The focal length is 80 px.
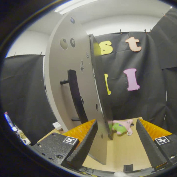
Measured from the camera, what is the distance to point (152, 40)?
0.63m

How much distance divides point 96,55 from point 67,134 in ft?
1.81

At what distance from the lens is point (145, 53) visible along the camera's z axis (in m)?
0.74

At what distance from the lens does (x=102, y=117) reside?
1.671ft

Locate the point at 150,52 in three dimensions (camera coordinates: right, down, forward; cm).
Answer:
(77.6, -59.7, 71.0)

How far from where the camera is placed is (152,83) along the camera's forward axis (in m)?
0.77

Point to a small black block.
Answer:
[128, 167]

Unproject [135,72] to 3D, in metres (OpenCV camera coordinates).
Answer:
(0.572, -0.234, 0.848)

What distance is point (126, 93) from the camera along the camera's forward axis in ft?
3.05

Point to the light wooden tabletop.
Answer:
(125, 149)

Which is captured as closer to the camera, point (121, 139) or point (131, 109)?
point (121, 139)

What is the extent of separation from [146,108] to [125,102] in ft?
1.10

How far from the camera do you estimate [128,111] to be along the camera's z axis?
0.95m

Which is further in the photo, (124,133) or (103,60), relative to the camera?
(103,60)

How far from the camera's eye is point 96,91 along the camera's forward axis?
0.50m

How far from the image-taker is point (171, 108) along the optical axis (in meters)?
0.54

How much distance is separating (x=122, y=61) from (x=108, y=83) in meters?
0.38

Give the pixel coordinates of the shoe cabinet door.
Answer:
[66,81]

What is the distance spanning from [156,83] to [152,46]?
2.030 feet
